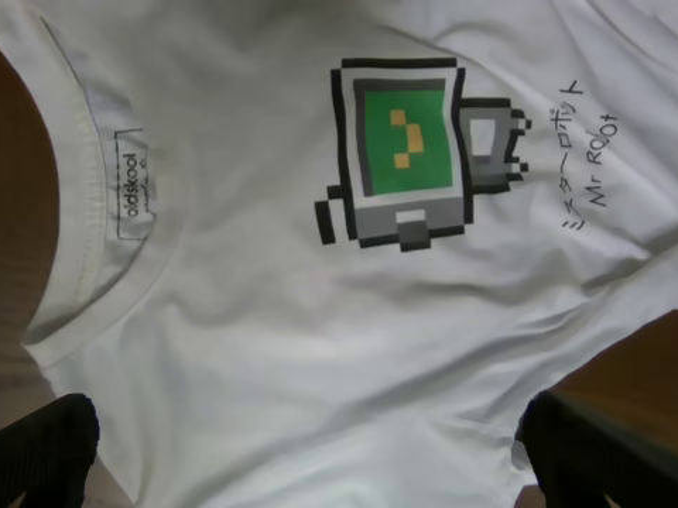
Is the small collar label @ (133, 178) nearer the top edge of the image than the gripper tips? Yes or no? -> Yes.
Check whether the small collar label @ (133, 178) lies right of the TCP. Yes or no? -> no
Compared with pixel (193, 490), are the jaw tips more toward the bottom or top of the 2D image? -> The jaw tips are closer to the top edge than pixel (193, 490).
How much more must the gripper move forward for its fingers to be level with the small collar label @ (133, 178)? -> 0.158 meters more.
